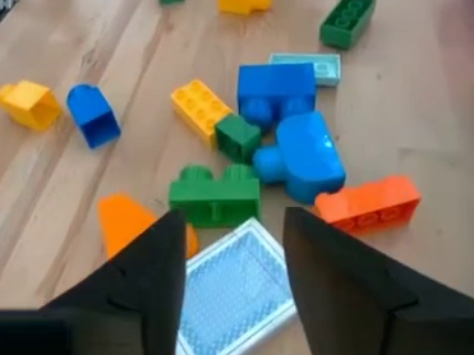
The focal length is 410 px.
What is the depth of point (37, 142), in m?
0.386
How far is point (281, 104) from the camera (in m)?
0.340
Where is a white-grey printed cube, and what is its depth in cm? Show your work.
Position in the image: (231, 291)
Edges: (194, 257), (259, 344)
Size in pixels = sqrt((259 - 194)**2 + (344 - 257)**2) = 109 px
True size ~ 6.5 cm
Distance = focal length * true size / size in pixels = 410 * 6.5 / 109 = 24.4 cm
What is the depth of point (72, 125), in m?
0.393
